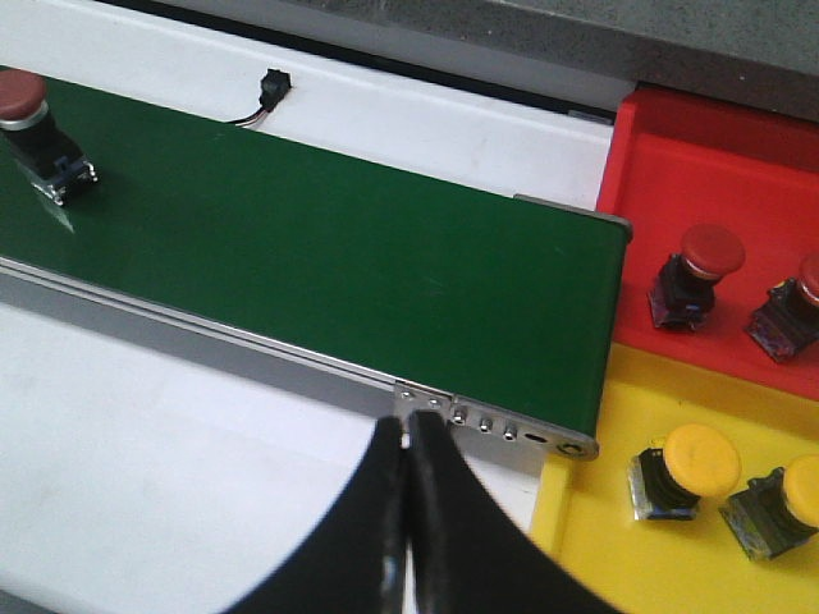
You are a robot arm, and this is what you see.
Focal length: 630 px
(1) Give the two-axis move, ignoring depth, that centers the gripper on the yellow tray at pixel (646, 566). Answer in cm. No need to be exact.
Solution: 13 cm to the right, 20 cm down
(2) Would the yellow button at pixel (700, 459) remain out ahead of the end effector after it moves 10 cm forward?
Solution: yes
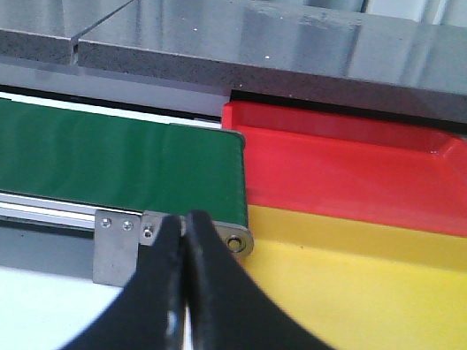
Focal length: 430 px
(3) Give the two-axis move, ignoring depth, that centers the gripper on the yellow tray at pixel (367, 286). Answer in cm. No need to be exact.
Solution: 15 cm to the right, 18 cm down
(4) Would the yellow tray remain out ahead of the end effector after it moves 15 cm forward?
Solution: yes
